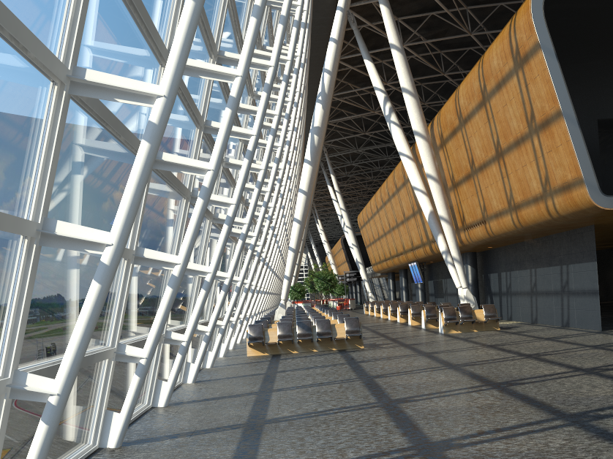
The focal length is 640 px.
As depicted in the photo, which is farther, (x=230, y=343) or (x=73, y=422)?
(x=230, y=343)

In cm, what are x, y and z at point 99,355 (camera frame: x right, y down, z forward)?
(-214, 131, 665)

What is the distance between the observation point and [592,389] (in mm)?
8647

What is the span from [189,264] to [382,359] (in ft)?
19.8

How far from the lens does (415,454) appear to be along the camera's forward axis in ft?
19.3

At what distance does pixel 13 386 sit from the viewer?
4.50m

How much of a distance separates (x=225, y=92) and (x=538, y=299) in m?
15.1

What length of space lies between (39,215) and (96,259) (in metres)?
1.65

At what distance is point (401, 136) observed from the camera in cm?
2860

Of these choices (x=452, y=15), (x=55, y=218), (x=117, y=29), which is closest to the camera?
(x=55, y=218)

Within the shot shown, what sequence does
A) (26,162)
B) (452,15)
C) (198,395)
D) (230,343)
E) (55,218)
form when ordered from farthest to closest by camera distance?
1. (452,15)
2. (230,343)
3. (198,395)
4. (55,218)
5. (26,162)

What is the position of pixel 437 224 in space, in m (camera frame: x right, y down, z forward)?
(5.55, -0.22, 27.41)

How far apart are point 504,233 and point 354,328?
259 inches

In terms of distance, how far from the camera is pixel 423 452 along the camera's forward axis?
5.93 meters

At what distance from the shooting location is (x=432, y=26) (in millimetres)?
40798

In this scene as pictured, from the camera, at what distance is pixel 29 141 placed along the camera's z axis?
448 centimetres

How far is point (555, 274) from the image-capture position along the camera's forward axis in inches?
826

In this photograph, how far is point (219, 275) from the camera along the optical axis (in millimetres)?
12752

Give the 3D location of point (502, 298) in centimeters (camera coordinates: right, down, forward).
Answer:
(814, 287, 2650)

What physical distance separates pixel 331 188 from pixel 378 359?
159ft

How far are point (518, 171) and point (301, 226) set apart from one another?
949 cm

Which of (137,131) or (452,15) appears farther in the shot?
(452,15)

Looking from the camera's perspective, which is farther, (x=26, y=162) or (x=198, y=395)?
(x=198, y=395)
